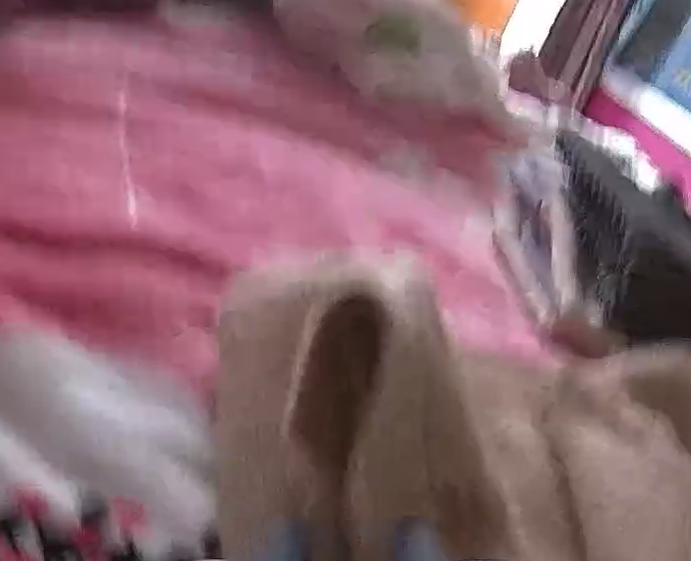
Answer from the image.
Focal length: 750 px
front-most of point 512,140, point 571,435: point 571,435
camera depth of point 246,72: 55cm
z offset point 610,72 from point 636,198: 164cm
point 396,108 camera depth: 60cm
